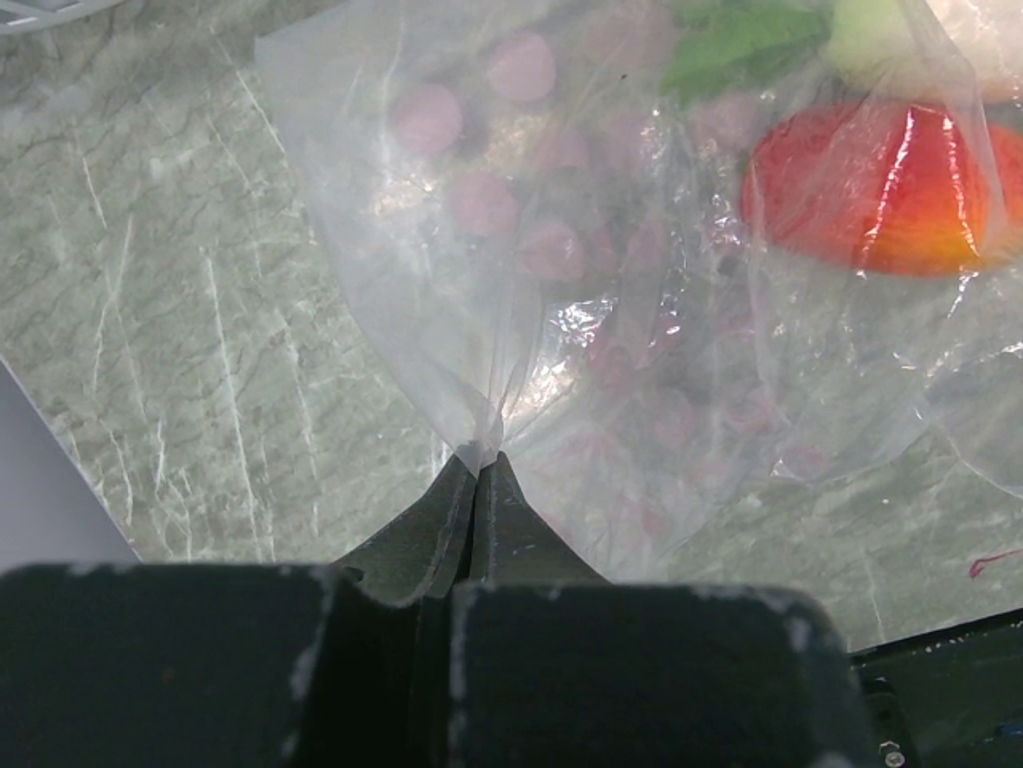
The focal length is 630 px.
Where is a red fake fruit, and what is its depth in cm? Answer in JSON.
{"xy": [879, 188], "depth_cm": 23.5}
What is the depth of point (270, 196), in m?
0.28
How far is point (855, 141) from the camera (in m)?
0.24
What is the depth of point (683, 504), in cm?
30.5
